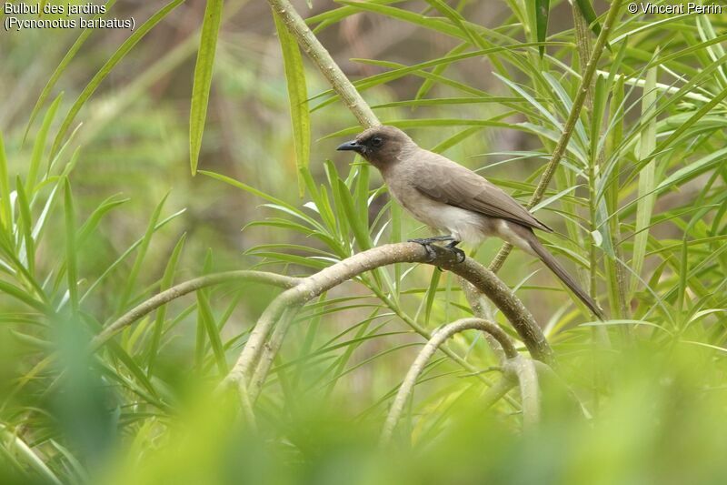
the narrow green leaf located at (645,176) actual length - 0.126 m
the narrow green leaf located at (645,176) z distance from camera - 0.741 m
